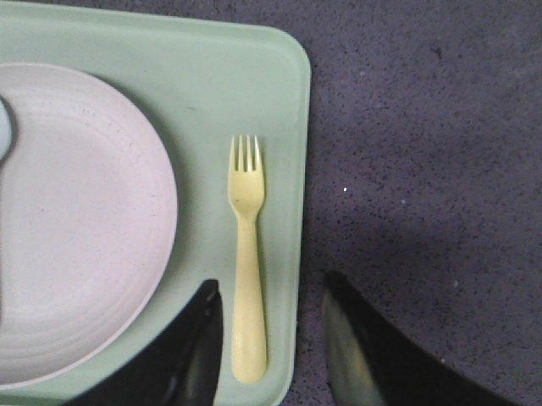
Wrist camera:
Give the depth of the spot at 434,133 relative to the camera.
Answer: 0.309 m
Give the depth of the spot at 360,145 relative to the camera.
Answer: 0.303 m
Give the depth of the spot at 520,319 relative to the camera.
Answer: 0.282 m
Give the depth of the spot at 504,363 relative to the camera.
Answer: 0.275 m
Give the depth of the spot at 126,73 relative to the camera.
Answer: 0.303 m
